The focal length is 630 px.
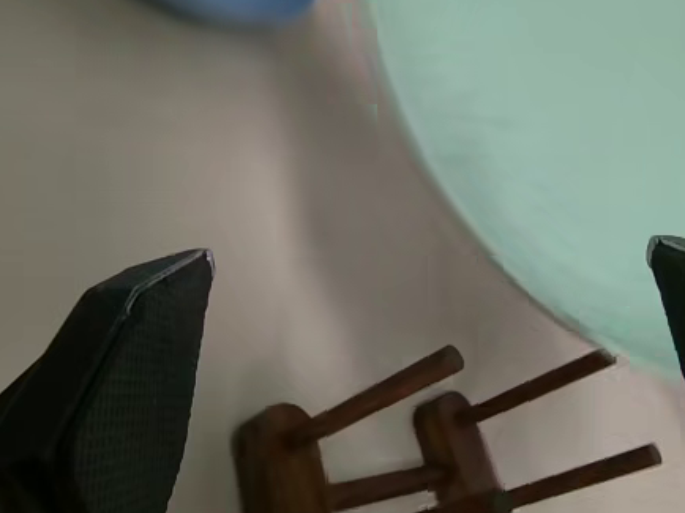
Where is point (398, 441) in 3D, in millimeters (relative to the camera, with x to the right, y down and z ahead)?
(23, 75, 258)

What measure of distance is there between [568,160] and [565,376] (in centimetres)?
10.4

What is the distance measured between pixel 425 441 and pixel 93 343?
0.209m

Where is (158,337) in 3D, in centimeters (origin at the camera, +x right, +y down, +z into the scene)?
(-2.3, 1.0, 8.1)

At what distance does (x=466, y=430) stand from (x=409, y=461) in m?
0.028

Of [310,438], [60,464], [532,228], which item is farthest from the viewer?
[310,438]

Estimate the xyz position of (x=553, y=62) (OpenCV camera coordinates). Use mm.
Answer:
(59, -55, 171)

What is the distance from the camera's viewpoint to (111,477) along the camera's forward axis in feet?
0.221

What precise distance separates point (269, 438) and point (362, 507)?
51 mm

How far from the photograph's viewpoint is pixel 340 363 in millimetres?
254

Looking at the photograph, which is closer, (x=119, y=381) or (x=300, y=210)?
(x=119, y=381)

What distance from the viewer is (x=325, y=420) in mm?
207

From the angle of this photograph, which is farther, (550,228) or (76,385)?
(550,228)

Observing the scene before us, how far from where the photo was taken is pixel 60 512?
0.203 feet

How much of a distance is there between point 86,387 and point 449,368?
125 millimetres

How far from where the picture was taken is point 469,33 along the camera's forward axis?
0.166 metres

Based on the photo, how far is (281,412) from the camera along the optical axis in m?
0.213

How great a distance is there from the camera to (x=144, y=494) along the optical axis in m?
0.076

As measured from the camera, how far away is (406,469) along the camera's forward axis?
24.8 cm

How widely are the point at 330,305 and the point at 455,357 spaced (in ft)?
0.308

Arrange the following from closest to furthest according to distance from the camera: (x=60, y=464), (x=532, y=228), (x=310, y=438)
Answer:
1. (x=60, y=464)
2. (x=532, y=228)
3. (x=310, y=438)

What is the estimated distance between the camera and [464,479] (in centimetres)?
24.9
